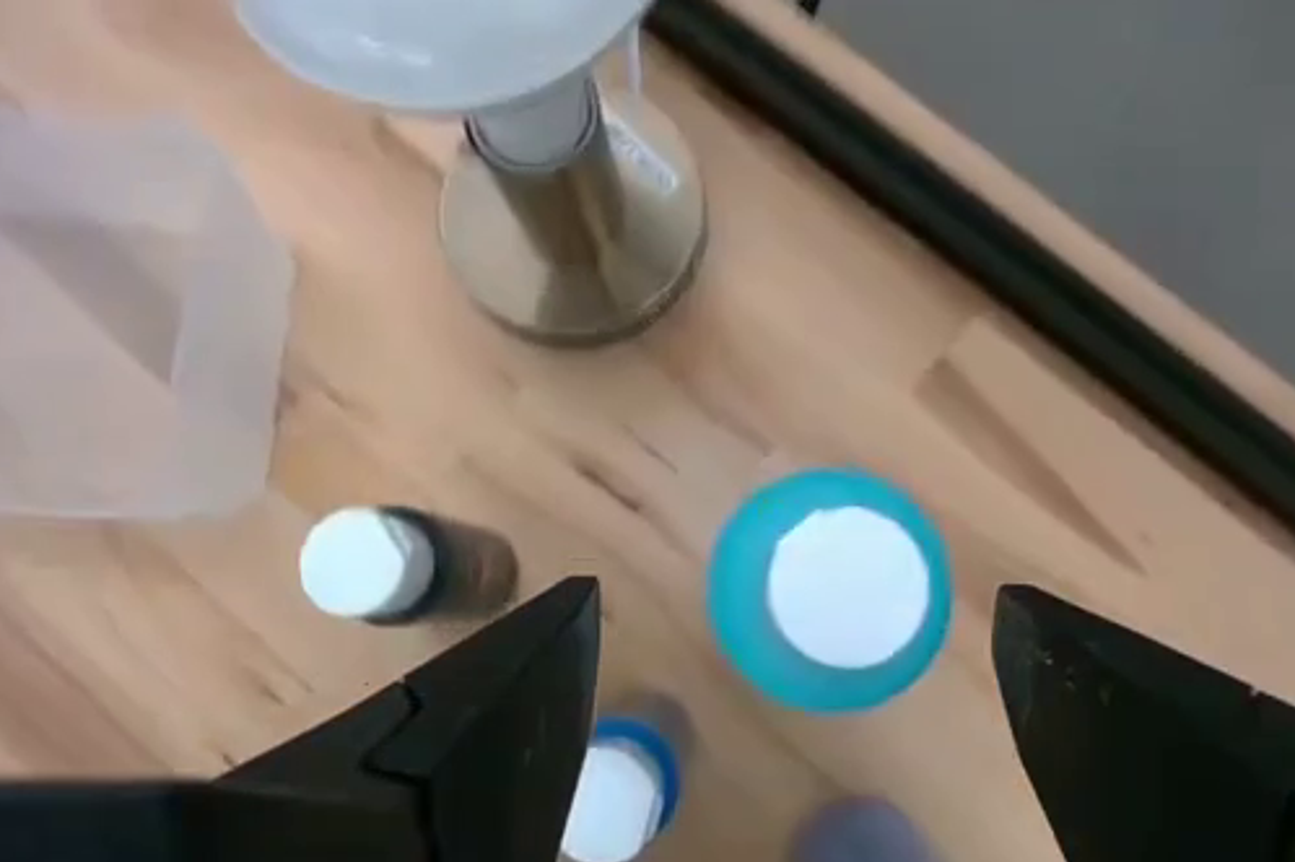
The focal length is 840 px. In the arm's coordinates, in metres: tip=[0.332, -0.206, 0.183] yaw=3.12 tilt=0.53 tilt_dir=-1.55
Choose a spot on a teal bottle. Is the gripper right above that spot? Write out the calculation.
Teal bottle: at (831, 585)
Where the gripper would land: (790, 615)
Gap right in the picture ≈ 0.008 m
Gap up in the picture ≈ 0.005 m
Picture right, in the arm's axes = (cos(yaw), sin(yaw)) = (cos(3.12), sin(3.12)) = (-1.000, 0.022)
Picture up, in the arm's axes = (-sin(yaw), cos(yaw)) = (-0.022, -1.000)
Move = gap right * picture right + gap up * picture up = 0.008 * (-1.000, 0.022) + 0.005 * (-0.022, -1.000) = (-0.008, -0.005) m
Goal = tip + move = (0.332, -0.206) + (-0.008, -0.005) = (0.324, -0.211) m
Length of the move = sqrt((-0.008)^2 + (-0.005)^2) = 0.009 m
Lined up (within 0.02 m)? 0.009 < 0.02, so yes
